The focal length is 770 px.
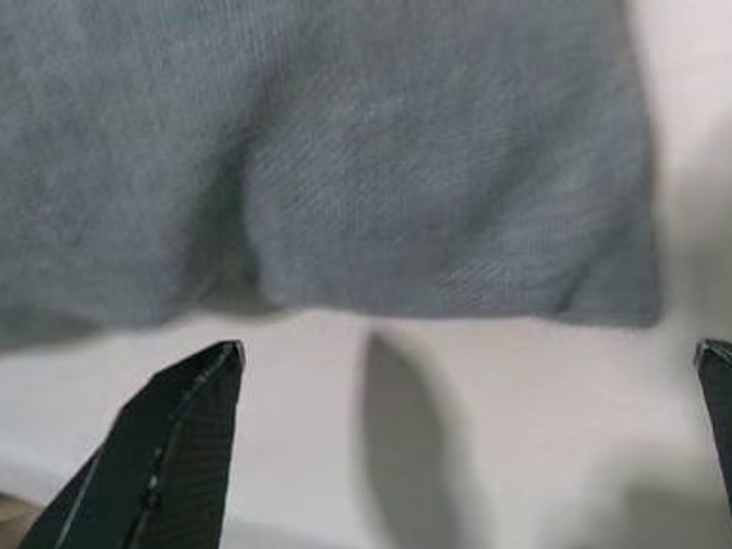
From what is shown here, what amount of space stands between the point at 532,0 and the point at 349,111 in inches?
1.01

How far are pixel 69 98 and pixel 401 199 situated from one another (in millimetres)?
40

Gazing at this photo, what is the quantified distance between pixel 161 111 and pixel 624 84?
5.9cm

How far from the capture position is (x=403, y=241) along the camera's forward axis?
10.2 centimetres

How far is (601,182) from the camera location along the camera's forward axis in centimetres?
10.2

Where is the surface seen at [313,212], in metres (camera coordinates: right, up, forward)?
(-0.007, 0.008, 0.098)

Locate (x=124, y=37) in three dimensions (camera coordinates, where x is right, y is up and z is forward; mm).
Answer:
(-26, 26, 85)

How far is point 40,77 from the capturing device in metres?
0.087

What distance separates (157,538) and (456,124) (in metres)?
0.056

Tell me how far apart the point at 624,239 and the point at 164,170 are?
0.063 metres

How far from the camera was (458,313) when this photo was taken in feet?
0.395

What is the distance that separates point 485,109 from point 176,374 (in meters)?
0.050

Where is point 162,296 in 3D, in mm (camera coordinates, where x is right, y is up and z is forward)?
(-28, -3, 109)

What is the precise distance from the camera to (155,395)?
0.303ft

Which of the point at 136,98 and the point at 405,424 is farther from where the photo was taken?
the point at 405,424

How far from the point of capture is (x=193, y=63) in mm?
85

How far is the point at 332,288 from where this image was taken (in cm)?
11.5

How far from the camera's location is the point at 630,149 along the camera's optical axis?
10.2 cm

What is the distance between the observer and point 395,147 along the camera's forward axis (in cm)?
9.3

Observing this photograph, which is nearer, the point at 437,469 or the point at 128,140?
the point at 128,140

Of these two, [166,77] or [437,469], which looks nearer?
[166,77]
